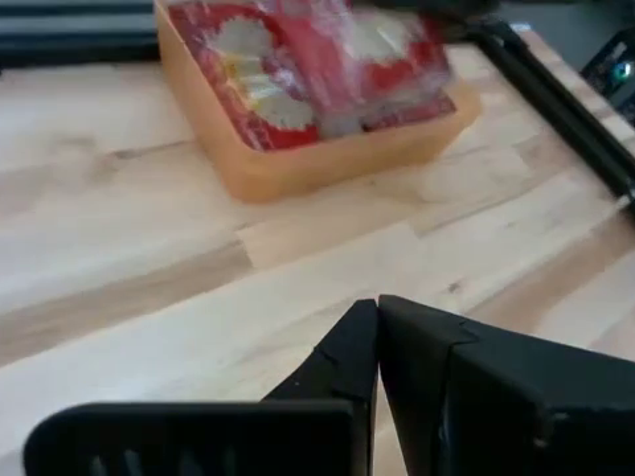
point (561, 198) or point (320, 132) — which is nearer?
point (320, 132)

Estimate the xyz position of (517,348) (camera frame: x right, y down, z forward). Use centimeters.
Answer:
(3.0, 1.6, 6.1)

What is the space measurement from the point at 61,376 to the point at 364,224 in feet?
0.807

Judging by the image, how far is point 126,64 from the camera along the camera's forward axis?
0.385m

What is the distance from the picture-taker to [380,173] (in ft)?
1.371

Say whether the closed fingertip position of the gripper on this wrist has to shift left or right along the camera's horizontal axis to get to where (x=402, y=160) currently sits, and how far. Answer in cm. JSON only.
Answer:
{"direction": "right", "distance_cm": 6.9}

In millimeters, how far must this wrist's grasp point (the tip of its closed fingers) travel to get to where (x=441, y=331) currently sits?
38

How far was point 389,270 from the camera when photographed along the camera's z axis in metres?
0.359

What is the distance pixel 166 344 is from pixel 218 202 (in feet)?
0.391

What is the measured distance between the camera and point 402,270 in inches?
14.30

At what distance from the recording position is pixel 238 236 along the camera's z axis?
33.3 cm

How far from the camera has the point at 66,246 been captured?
286 millimetres

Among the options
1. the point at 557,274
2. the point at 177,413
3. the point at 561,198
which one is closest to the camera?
the point at 177,413

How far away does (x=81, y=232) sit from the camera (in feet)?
0.967

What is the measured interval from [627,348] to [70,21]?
583mm

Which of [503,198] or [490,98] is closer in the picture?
[503,198]

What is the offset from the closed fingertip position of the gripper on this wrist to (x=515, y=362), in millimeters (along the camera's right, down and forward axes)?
(11, -4, -54)

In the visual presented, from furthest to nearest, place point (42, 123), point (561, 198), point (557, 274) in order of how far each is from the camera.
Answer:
point (561, 198) → point (557, 274) → point (42, 123)

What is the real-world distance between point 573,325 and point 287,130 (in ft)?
1.026

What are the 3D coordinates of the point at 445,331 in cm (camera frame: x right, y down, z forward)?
(2.2, 1.6, 7.1)

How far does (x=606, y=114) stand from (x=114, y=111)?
67.0cm

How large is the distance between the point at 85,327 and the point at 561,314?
39.1 cm

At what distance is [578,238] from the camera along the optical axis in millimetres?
469

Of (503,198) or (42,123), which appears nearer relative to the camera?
(42,123)

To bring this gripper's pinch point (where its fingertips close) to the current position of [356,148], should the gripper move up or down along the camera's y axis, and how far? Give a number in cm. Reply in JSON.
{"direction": "up", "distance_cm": 9.1}

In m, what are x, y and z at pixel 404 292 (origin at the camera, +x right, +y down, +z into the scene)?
(0.072, 0.045, 0.350)

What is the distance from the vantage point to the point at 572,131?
0.571 meters
